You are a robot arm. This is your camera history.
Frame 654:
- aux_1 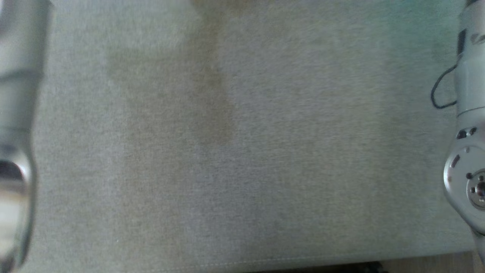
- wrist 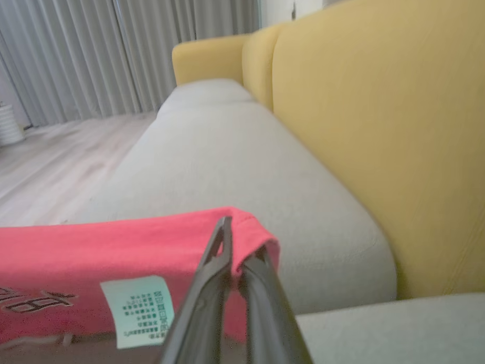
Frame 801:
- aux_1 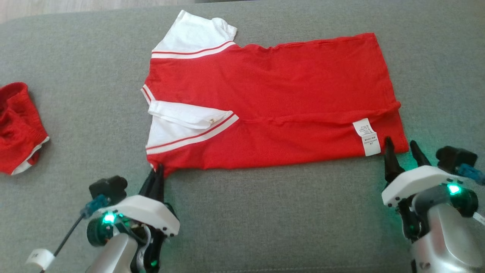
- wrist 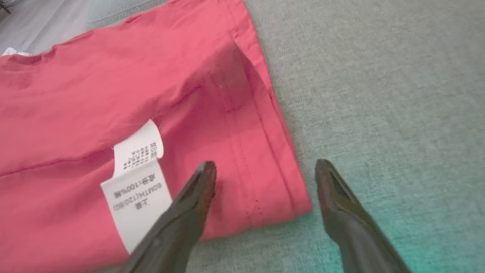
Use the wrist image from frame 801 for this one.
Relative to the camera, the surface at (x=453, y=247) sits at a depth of 3.2 inches.
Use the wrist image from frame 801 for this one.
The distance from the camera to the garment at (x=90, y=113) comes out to 6.8 inches.
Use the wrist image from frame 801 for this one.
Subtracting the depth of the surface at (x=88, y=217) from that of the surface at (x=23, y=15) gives 80.1 inches.
